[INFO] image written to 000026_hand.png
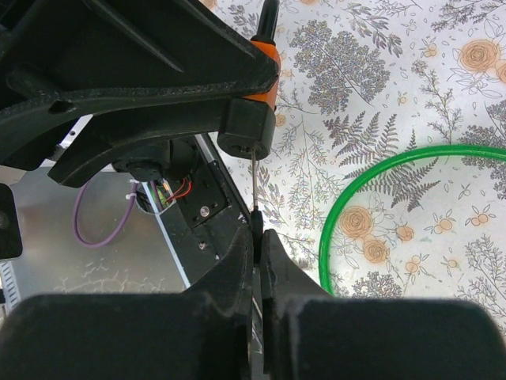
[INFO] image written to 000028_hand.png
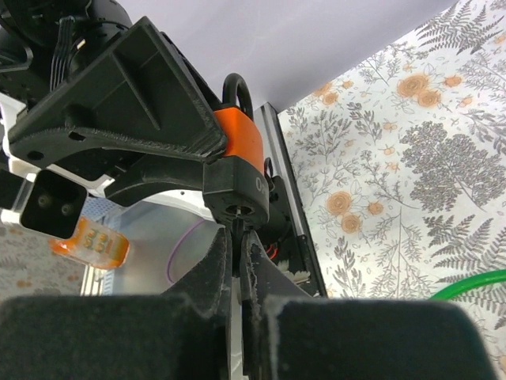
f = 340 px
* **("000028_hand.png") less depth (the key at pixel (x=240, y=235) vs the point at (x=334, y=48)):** the key at pixel (x=240, y=235)
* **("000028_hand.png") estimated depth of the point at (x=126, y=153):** 22 centimeters
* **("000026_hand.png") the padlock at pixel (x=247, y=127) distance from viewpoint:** 14 centimeters
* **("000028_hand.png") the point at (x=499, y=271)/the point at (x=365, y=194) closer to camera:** the point at (x=499, y=271)
